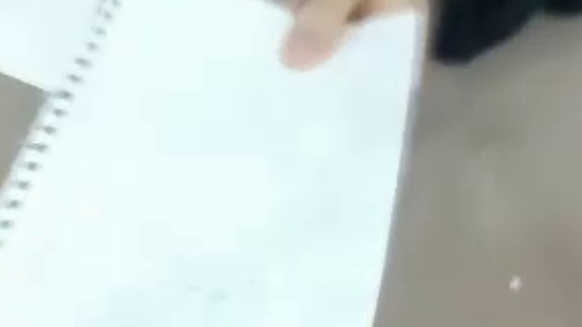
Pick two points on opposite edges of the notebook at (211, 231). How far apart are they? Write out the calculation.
Actual size ≈ 13.4 cm
Opposite edges: (4, 185), (381, 270)
Size in pixels = sqrt((381 - 4)^2 + (270 - 185)^2) = 386 px
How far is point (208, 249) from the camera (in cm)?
24.6
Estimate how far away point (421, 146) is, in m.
0.42
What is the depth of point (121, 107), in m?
0.27
